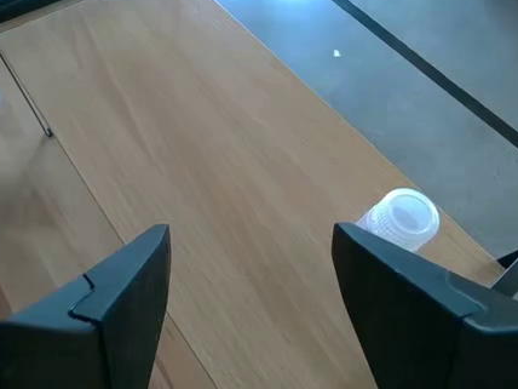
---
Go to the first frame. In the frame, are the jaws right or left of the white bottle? left
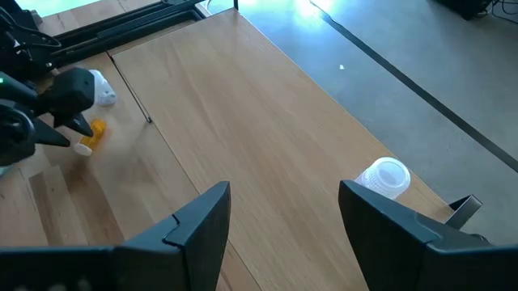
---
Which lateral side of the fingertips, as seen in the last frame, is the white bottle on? right
